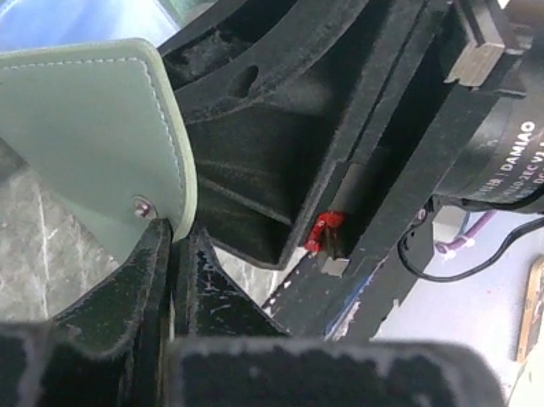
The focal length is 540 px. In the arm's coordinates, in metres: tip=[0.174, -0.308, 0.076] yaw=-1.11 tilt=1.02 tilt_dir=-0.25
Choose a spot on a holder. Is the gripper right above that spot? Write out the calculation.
Holder: at (75, 114)
Where the gripper would land: (71, 201)
Offset right in the picture: about -0.030 m
Offset up in the picture: about 0.036 m
Picture right, in the arm's axes = (cos(yaw), sin(yaw)) = (cos(-1.11), sin(-1.11)) = (0.445, -0.896)
Picture up, in the arm's axes = (-sin(yaw), cos(yaw)) = (0.896, 0.445)
Move = offset right * picture right + offset up * picture up = -0.030 * (0.445, -0.896) + 0.036 * (0.896, 0.445) = (0.019, 0.043) m
Goal = tip + move = (0.174, -0.308) + (0.019, 0.043) = (0.193, -0.265) m
Distance to move = sqrt(0.019^2 + 0.043^2) = 0.047 m
Lined up (within 0.02 m)? 0.047 >= 0.02, so no
